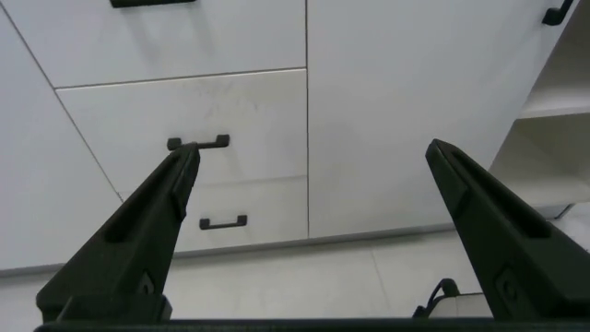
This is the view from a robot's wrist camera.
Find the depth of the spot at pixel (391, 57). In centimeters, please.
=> around 45.6 cm
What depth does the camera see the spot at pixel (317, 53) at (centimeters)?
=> around 44.2 cm
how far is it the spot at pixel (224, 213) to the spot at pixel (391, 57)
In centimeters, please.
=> around 43.7 cm
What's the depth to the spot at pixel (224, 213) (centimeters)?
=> around 64.3 cm
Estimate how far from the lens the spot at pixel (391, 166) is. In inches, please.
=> around 23.7 in
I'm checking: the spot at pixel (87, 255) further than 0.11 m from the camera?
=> nope
